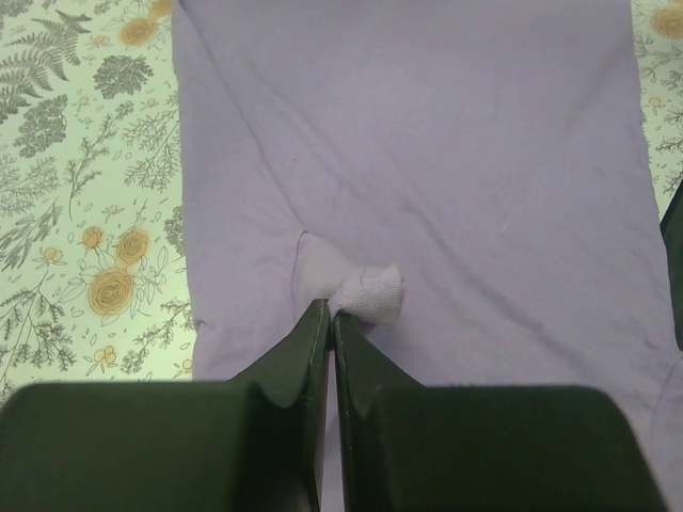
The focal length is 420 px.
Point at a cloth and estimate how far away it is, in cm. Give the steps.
Position in the image: (459, 141)
Endpoints: (187, 254), (664, 254)
Size in pixels = 664 - 187 = 477 px
True size ≈ 37.1 cm
Distance = focal length * true size / size in pixels = 420 * 37.1 / 477 = 32.7 cm
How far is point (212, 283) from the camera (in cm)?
33.2
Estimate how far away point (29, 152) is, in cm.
39.5
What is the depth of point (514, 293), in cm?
31.2
